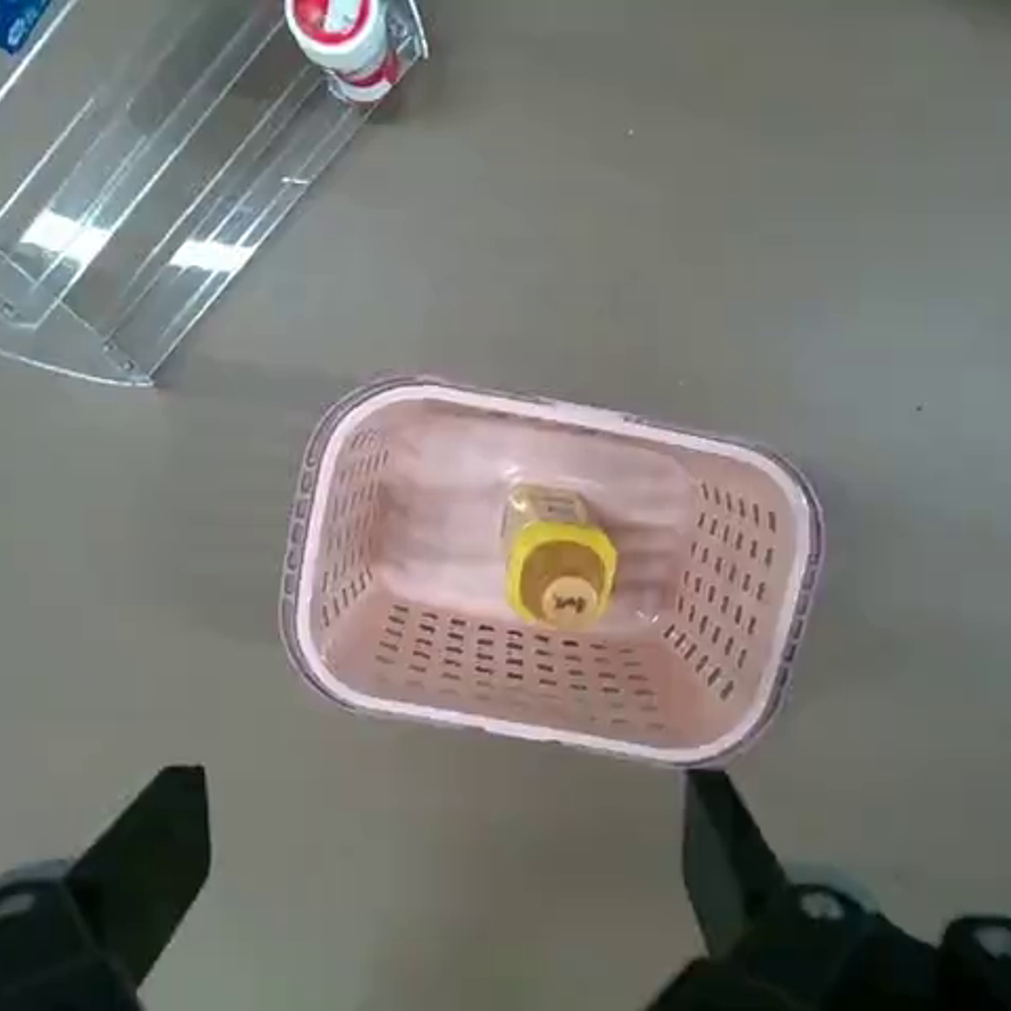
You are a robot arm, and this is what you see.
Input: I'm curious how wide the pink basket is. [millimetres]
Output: ~191 millimeters
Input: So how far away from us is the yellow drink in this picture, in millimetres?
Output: ~448 millimeters
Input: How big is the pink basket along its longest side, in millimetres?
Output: ~303 millimeters
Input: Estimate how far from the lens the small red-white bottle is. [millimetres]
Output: ~466 millimeters
